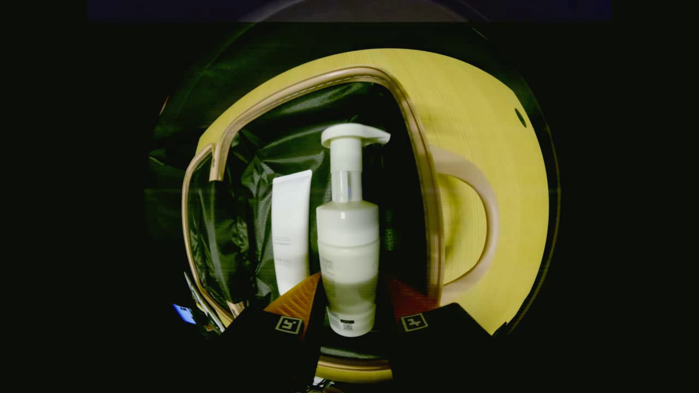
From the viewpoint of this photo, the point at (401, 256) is 15cm away.
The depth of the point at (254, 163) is 23cm.
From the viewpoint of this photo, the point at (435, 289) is 10cm away.
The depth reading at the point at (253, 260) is 23cm.
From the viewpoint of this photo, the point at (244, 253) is 23cm away.
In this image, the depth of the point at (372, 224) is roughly 10cm.
